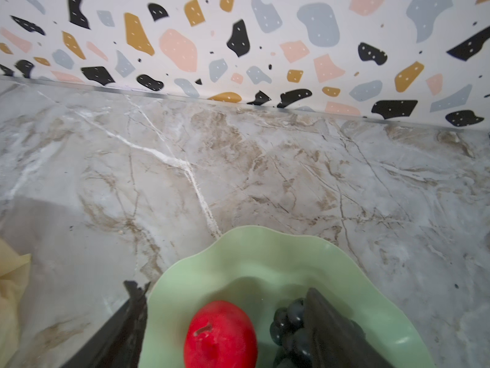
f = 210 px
(1) Distance the end effector must still advance to come level with the red fruit (centimeters)?
Solution: Approximately 2.5 cm.
(2) What forward advance puts the fingertips level with the pale green dish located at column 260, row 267 (centimeters)?
Solution: About 7.9 cm.
(3) side-to-side offset of the pale green dish from fingertips
Report lengths in centimeters.
Solution: About 3.1 cm to the right, I think.
(4) sideways move needed to align with the red fruit (centimeters)?
Solution: Should be 0.4 cm to the left.
